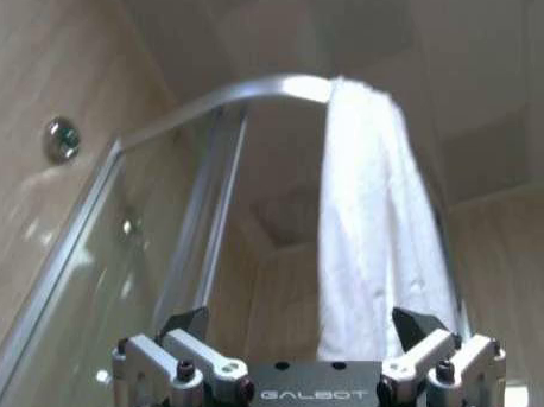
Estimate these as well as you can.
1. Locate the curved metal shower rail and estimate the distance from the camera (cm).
[217, 101], 101 cm
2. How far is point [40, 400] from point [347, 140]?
Somewhere around 75 cm.
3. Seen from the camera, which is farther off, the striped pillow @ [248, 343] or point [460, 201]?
I don't see a striped pillow.
